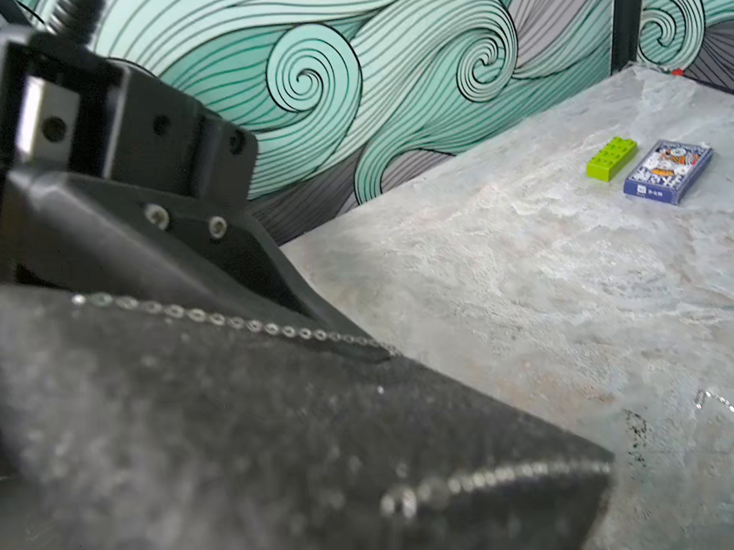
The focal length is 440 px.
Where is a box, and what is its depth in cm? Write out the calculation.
Location: (672, 164)
Edge pixels: (646, 154), (689, 187)
Size in the image = √((689 - 646)² + (187 - 154)²) = 54 px
Actual size ≈ 6.5 cm
Depth = focal length · actual size / size in the image = 440 · 6.5 / 54 = 53.0 cm
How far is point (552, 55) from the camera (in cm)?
74.2
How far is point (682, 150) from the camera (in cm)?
54.4
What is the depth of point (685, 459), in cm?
33.7
